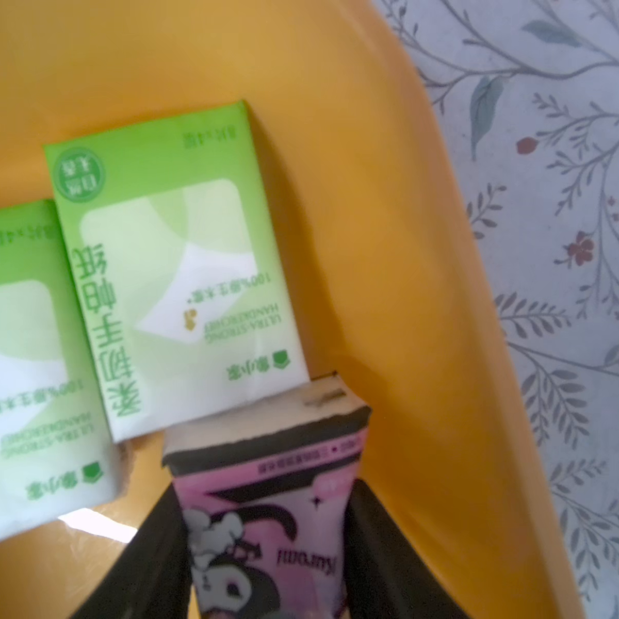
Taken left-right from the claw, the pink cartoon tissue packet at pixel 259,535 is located 0.2 cm to the left.
